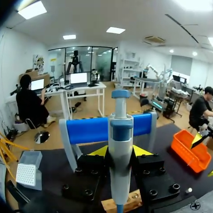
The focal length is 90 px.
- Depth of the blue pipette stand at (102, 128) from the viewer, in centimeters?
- 26 cm.
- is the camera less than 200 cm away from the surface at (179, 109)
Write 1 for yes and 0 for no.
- 0
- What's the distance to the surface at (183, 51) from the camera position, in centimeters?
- 282 cm.
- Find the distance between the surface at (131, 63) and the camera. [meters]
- 4.41 m.
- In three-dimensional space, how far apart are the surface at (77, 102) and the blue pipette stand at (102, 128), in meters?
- 2.83 m.
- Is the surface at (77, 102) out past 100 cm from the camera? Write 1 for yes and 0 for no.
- 1
